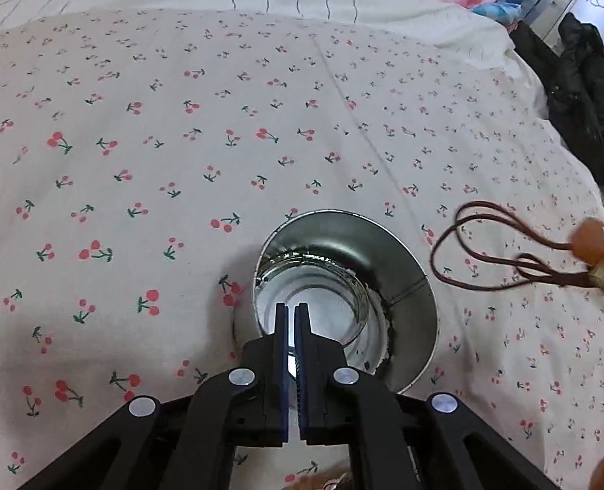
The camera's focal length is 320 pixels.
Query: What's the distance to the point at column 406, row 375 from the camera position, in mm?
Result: Around 147 mm.
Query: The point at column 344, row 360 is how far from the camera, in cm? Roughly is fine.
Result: 9 cm.
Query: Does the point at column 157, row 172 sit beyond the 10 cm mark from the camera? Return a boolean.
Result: True
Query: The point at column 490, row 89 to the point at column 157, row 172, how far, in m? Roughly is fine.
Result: Just about 0.61 m.
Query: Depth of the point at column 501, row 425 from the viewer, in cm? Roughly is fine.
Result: It's roughly 17 cm from the lens.
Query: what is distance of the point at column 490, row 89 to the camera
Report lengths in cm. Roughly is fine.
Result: The camera is 49 cm from the point at column 490, row 89.
